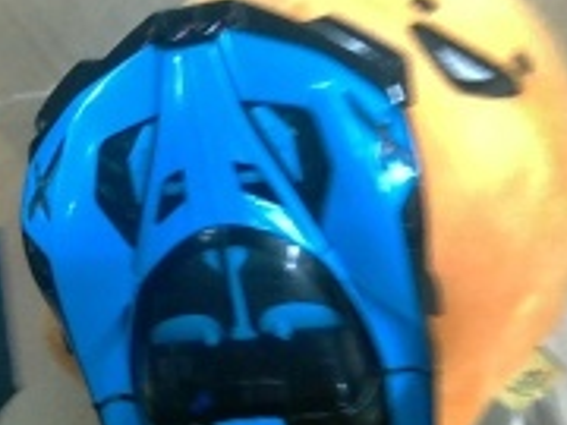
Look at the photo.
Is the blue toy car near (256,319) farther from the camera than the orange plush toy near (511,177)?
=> No
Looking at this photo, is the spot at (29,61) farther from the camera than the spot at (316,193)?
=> Yes
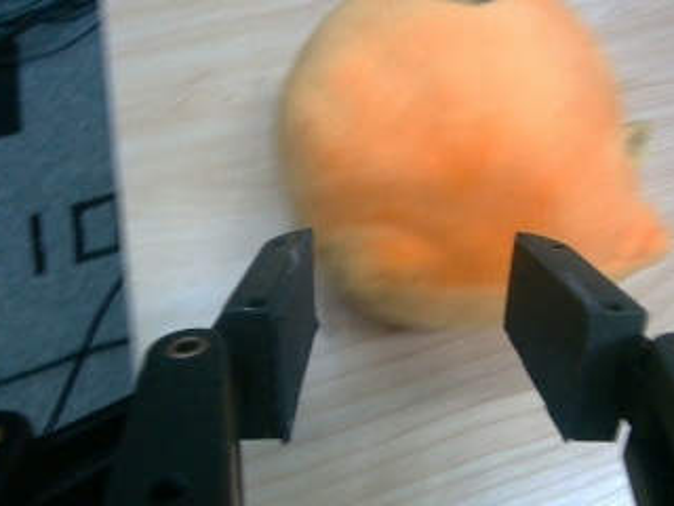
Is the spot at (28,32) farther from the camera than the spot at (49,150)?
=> Yes
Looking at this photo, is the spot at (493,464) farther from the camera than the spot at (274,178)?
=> No
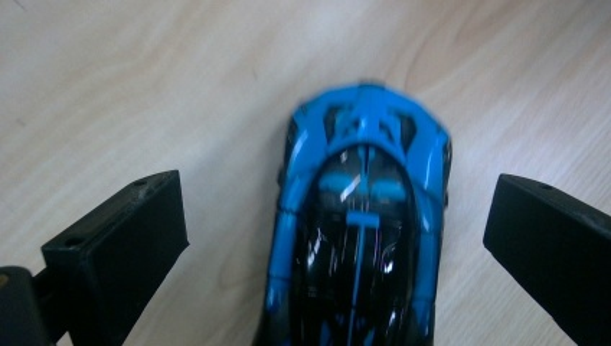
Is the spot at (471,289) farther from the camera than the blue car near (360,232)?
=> Yes
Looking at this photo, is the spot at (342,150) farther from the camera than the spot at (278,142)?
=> No
